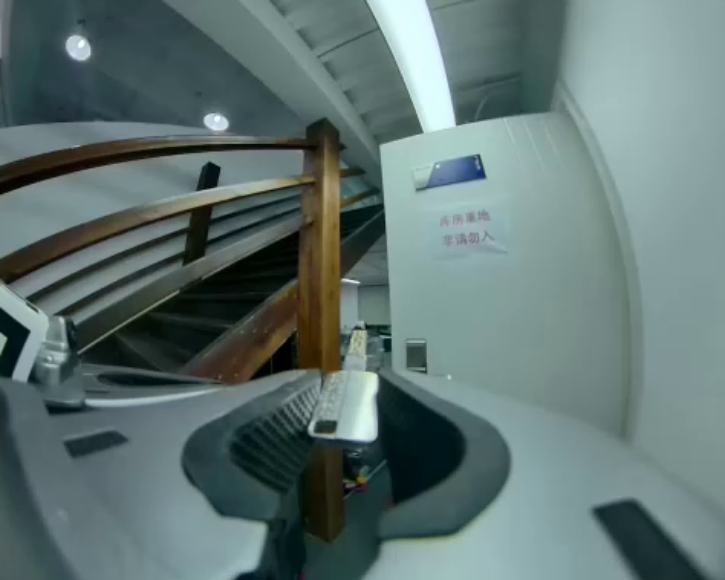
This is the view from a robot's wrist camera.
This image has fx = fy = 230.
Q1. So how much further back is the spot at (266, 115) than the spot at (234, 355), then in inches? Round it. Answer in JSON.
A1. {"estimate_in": 40}

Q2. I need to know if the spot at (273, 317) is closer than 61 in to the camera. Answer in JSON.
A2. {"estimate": true}

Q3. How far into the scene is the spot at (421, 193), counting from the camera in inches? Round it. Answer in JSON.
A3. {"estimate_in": 33}

